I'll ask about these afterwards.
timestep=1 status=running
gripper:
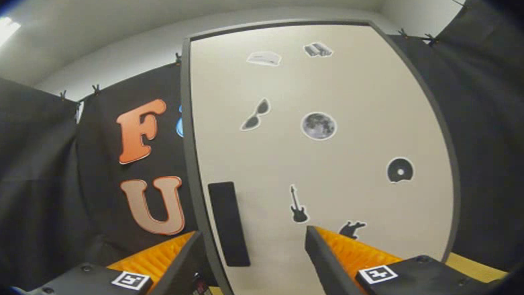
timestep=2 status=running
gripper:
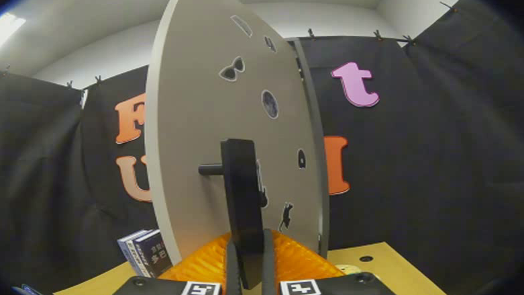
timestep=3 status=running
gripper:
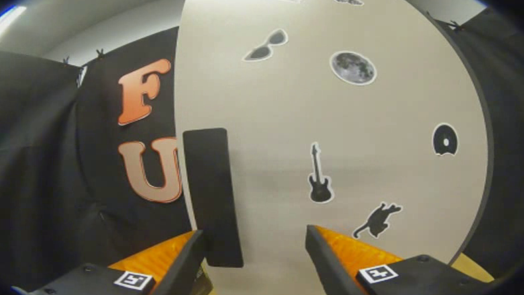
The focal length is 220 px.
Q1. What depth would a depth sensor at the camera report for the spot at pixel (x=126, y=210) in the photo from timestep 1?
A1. 32.2in

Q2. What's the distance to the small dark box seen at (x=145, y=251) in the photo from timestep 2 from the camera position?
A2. 20.9in

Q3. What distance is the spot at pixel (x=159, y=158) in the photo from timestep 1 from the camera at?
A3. 32.6in

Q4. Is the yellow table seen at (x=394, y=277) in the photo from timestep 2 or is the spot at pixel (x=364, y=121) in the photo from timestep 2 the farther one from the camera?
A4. the spot at pixel (x=364, y=121) in the photo from timestep 2

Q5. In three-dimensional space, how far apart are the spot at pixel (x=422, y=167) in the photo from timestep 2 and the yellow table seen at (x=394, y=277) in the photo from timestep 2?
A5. 20.1in

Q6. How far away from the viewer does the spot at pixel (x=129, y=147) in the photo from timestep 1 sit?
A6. 33.6in

